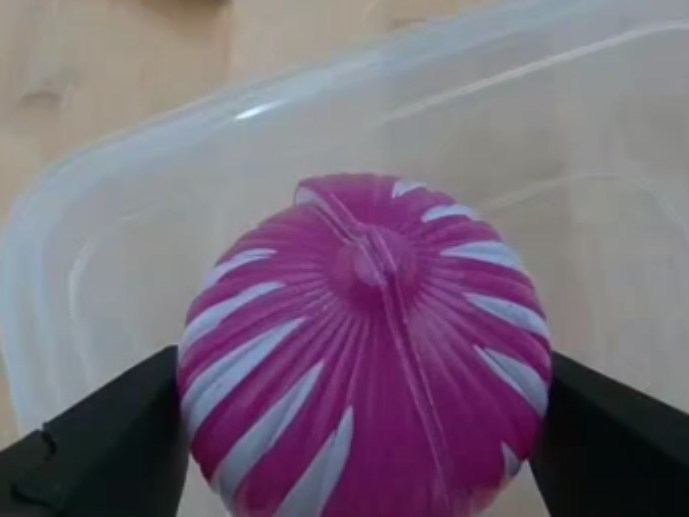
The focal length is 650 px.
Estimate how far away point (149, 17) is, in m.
0.20
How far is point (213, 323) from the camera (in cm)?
8.8
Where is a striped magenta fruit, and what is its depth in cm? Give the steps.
Position in the image: (367, 359)
Edge pixels: (219, 264), (509, 478)
Size in the image = √((509 − 219)² + (478 − 264)²) = 360 px
Actual size ≈ 4.8 cm
Depth = focal length × actual size / size in the image = 650 × 4.8 / 360 = 8.7 cm
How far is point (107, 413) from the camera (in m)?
0.08
